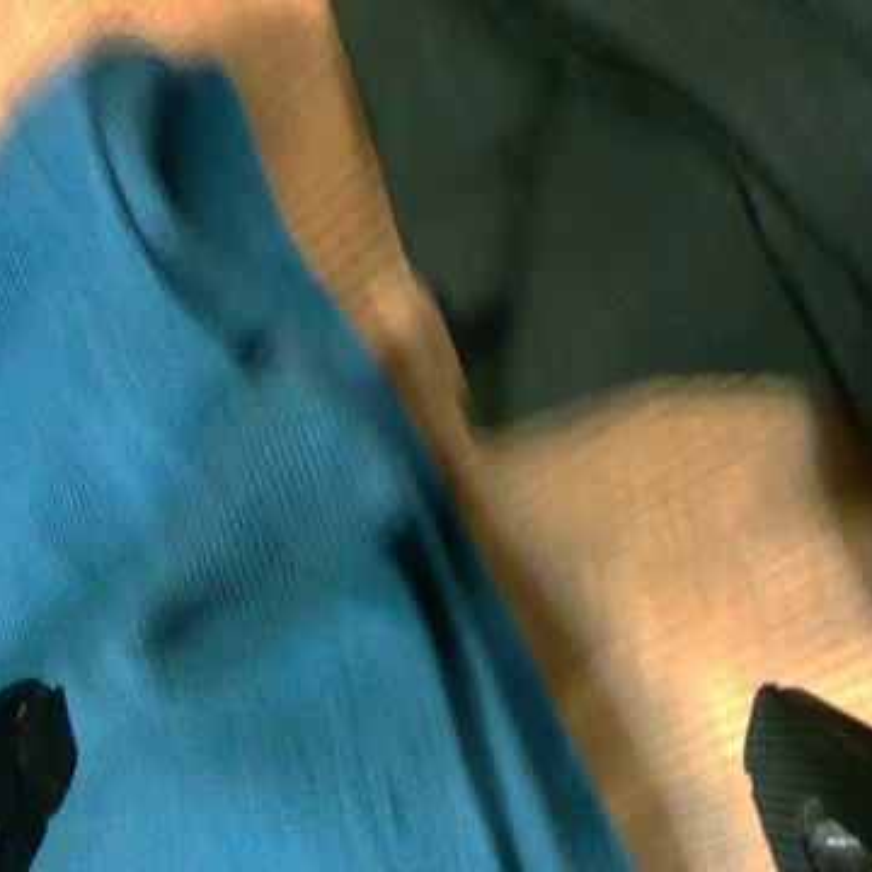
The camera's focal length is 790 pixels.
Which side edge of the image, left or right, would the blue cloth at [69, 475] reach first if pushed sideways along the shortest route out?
left

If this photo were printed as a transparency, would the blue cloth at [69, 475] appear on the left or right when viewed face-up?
left

